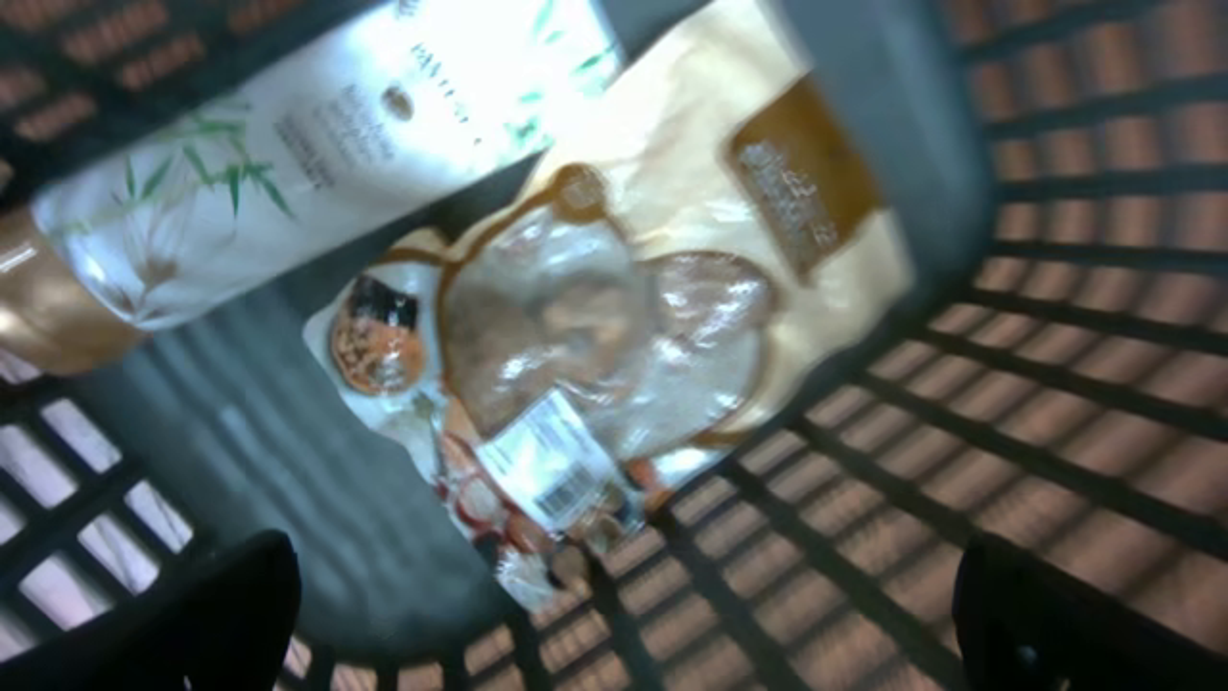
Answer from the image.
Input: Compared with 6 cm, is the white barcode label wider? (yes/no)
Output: No
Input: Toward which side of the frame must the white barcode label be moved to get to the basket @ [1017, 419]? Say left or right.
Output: Right
